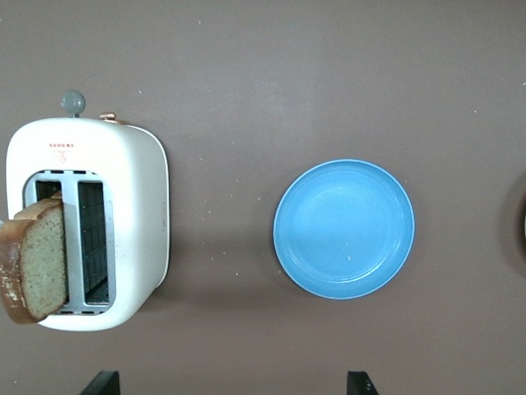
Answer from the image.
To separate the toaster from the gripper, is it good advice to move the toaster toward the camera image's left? yes
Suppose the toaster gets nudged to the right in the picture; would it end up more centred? yes
